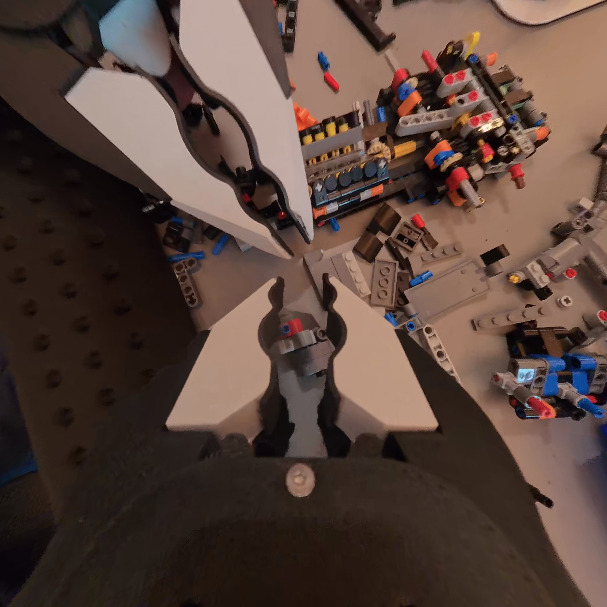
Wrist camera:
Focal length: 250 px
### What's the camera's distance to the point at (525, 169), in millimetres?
188 millimetres or so.

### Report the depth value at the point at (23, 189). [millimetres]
155 millimetres, roughly.

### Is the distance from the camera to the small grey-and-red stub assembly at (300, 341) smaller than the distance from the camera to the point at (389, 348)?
No.

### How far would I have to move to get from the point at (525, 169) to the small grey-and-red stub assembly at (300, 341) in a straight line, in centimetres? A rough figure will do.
approx 21 centimetres

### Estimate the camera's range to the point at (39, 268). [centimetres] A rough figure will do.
Roughly 15 centimetres from the viewpoint.

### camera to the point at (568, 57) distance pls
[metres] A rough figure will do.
Its depth is about 0.21 metres.

